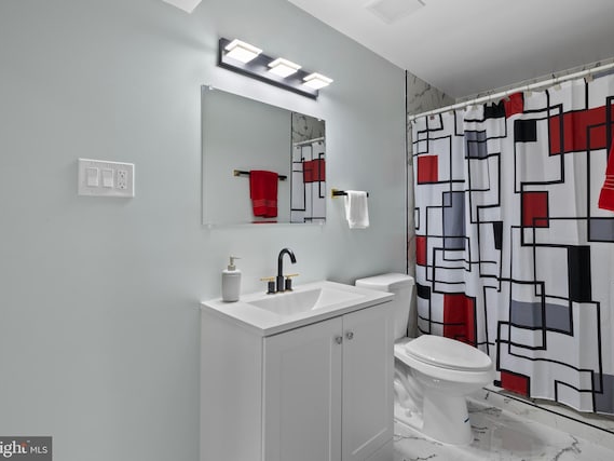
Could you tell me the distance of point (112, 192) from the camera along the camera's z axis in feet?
4.16

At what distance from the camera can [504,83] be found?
8.94 feet

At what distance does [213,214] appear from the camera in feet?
5.02

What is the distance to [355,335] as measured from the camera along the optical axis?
148cm

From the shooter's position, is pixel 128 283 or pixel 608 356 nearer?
pixel 128 283

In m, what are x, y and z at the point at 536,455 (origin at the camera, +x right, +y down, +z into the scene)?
(1.23, 1.20, 1.76)

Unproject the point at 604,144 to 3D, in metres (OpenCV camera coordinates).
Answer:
(1.65, -0.48, 1.80)

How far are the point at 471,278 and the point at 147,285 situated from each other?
205 cm

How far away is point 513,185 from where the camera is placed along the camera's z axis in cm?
214

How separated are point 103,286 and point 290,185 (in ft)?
3.16

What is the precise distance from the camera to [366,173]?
7.42 feet

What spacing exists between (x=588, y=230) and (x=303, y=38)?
1947 mm

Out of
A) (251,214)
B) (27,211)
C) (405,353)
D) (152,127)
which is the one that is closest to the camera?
(27,211)

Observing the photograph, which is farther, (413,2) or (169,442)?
(413,2)

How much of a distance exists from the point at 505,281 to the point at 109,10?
8.23 ft

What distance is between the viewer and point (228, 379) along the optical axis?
4.38ft

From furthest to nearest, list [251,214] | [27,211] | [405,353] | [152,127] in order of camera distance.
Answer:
[405,353], [251,214], [152,127], [27,211]

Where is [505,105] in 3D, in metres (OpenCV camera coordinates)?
(1.32, -0.83, 2.19)

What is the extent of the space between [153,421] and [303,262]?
3.20ft

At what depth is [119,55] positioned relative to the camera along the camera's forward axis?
130 cm

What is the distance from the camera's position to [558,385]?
6.52ft

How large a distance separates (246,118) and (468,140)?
159 cm

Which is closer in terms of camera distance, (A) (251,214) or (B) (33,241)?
(B) (33,241)
